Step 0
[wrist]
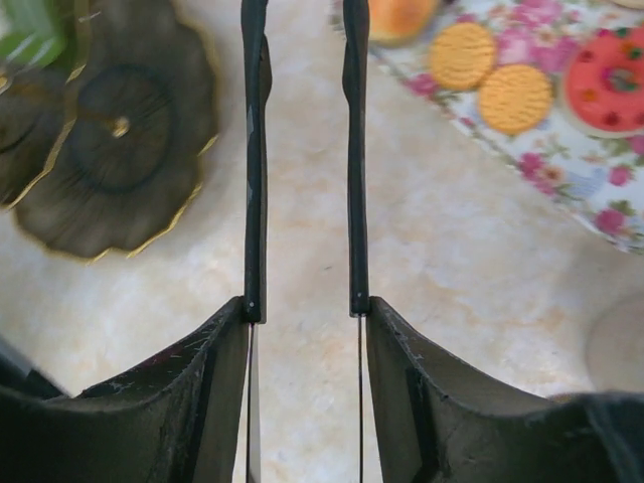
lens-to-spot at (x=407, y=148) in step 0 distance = 34 cm
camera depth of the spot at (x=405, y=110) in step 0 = 34 cm
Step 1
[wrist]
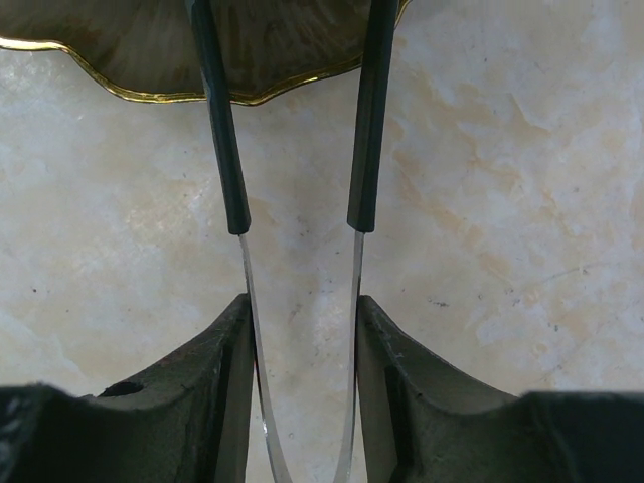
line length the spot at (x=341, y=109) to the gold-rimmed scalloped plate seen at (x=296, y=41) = 4 cm
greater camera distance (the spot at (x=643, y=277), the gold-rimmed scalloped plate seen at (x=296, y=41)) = The spot at (x=643, y=277)
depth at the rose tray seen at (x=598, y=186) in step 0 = 30 cm
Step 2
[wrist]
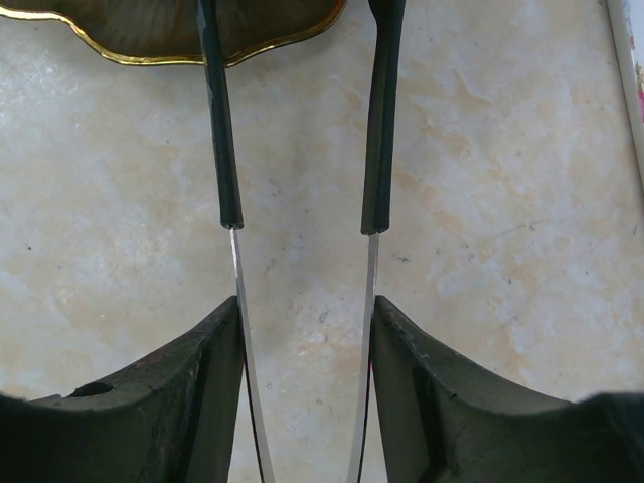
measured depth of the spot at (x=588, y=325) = 26 cm
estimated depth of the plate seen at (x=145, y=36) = 17 cm
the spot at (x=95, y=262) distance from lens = 21 cm
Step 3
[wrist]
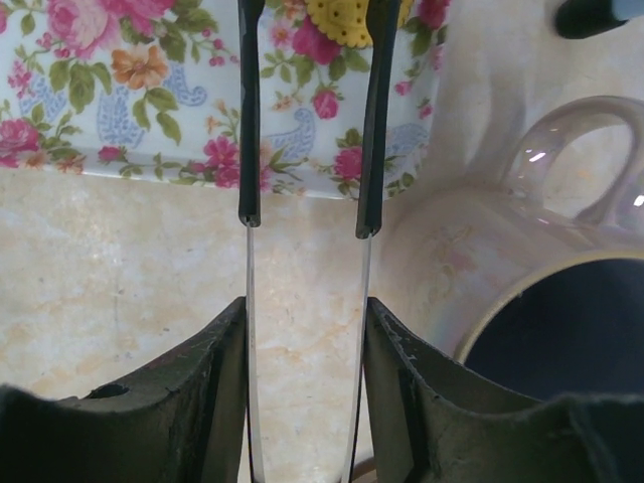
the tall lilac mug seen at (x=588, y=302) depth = 18 cm
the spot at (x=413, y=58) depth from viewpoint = 20 cm
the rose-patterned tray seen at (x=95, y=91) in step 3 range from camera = 20 cm
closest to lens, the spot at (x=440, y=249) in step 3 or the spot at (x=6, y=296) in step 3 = The spot at (x=440, y=249) in step 3
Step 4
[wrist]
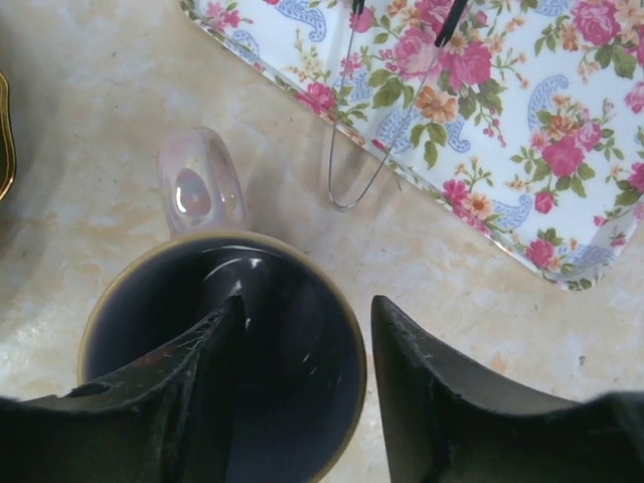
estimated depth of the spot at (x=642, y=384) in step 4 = 27 cm
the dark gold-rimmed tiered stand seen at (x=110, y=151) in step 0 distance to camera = 41 cm
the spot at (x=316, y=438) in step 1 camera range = 22 cm
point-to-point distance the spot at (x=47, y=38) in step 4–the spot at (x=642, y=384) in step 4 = 41 cm
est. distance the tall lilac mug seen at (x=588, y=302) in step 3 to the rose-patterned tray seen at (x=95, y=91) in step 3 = 24 cm
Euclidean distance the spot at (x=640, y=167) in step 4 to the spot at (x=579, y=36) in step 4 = 9 cm
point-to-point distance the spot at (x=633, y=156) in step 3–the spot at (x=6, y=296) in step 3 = 29 cm
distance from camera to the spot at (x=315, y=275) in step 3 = 24 cm
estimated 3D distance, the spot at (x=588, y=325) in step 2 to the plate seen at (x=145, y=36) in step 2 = 28 cm
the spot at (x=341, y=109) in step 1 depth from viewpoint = 19 cm
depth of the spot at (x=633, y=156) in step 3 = 13 cm
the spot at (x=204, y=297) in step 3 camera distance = 24 cm
